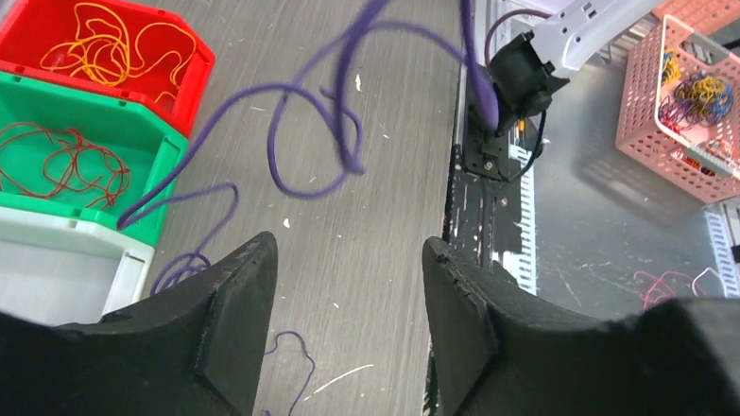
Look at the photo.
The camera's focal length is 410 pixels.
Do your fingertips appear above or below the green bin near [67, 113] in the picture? The fingertips appear below the green bin near [67, 113] in the picture.
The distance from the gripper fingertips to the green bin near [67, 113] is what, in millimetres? Looks like 380 mm.
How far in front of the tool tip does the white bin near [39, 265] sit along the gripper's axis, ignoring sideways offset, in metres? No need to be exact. That'd be 0.11 m.
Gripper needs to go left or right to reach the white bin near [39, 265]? I'd say left.
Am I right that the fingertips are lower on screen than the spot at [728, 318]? No.
